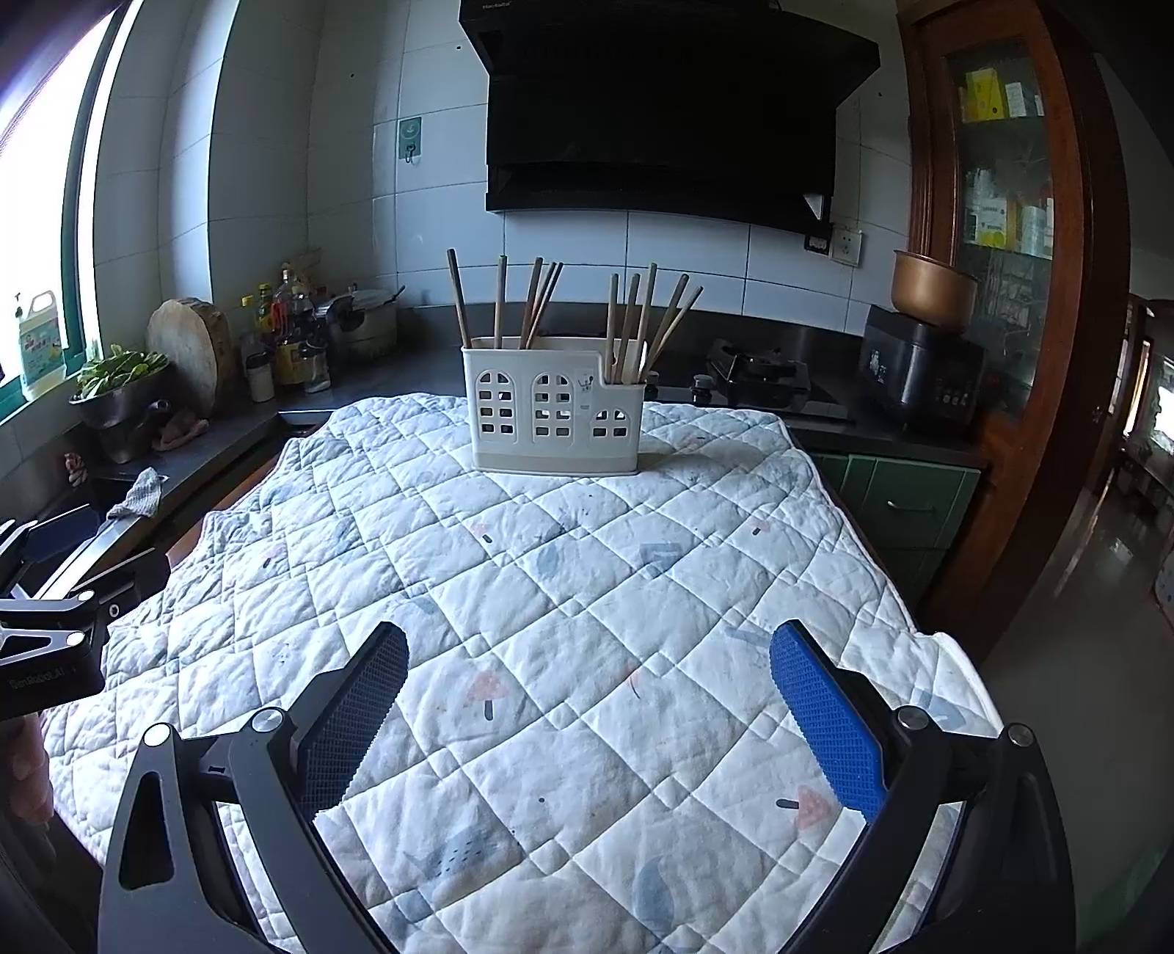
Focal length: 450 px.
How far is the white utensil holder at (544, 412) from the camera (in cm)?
50.0
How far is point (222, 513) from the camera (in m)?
0.409
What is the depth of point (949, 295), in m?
0.660
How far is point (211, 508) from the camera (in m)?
0.618
